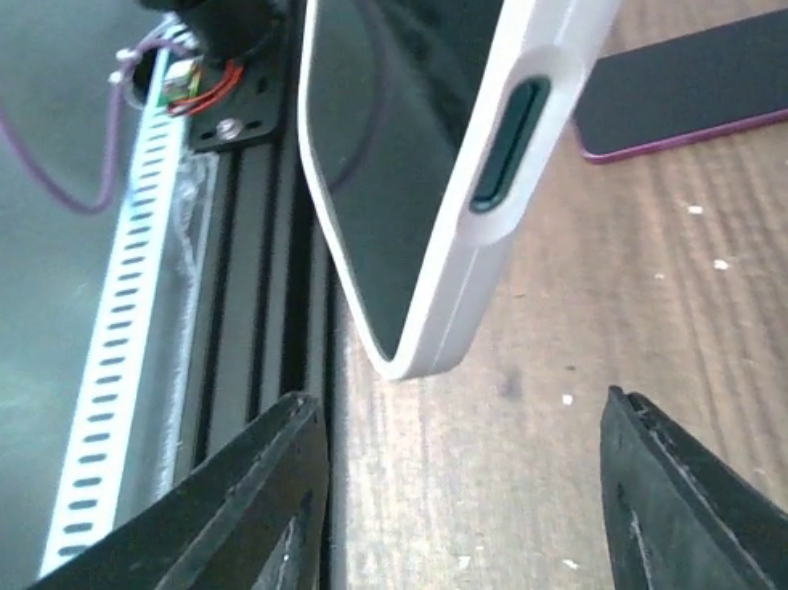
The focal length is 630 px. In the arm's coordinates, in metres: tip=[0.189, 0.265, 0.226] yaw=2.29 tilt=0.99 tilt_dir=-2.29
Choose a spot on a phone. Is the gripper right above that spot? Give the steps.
Phone: at (763, 69)
Where the gripper would land: (557, 524)
Error right in the picture ≈ 0.133 m
Error up in the picture ≈ 0.226 m
Picture right, in the arm's axes = (cos(yaw), sin(yaw)) = (cos(2.29), sin(2.29)) = (-0.659, 0.752)
Picture up, in the arm's axes = (-sin(yaw), cos(yaw)) = (-0.752, -0.659)
Move = error right × picture right + error up × picture up = 0.133 × (-0.659, 0.752) + 0.226 × (-0.752, -0.659) = (-0.258, -0.049) m
New position = tip + move = (0.189, 0.265) + (-0.258, -0.049) = (-0.069, 0.216) m
Distance to move = √((-0.258)² + (-0.049)²) = 0.263 m
Lined up (within 0.02 m)? 0.263 ≥ 0.02, so no
